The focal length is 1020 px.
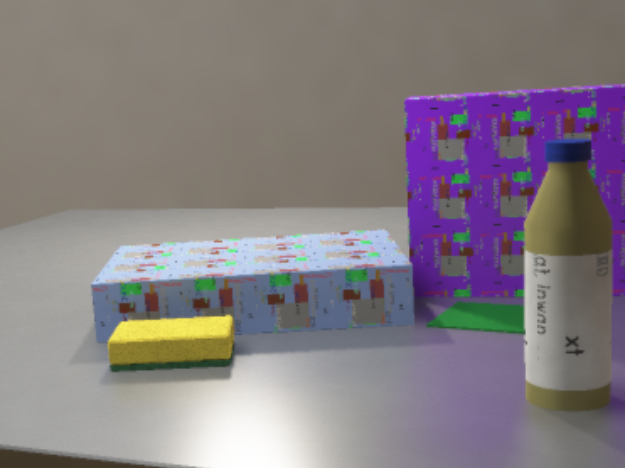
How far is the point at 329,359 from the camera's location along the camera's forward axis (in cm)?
87.5

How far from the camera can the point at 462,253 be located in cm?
106.6

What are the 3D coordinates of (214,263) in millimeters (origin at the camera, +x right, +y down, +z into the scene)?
(-98, 30, 1019)

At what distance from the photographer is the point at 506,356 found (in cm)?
86.3

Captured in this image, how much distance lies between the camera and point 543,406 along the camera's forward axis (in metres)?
0.73

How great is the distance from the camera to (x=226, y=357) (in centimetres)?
86.4

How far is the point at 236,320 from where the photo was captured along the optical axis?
37.96 inches

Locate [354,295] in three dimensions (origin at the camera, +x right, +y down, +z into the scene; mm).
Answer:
(39, 58, 966)

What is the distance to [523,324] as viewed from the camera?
3.122ft

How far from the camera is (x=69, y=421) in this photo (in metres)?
0.74

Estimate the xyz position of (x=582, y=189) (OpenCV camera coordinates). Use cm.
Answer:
(18.0, -2.9, 71.2)

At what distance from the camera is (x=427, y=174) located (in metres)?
1.06
